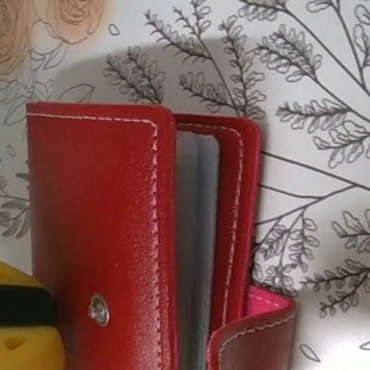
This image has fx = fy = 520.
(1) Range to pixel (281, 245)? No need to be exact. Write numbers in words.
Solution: thirteen centimetres
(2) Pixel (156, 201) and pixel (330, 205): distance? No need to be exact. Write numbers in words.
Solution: four centimetres
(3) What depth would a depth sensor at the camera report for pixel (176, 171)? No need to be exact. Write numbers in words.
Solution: eleven centimetres
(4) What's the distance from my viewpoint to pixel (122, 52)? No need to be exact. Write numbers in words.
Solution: sixteen centimetres
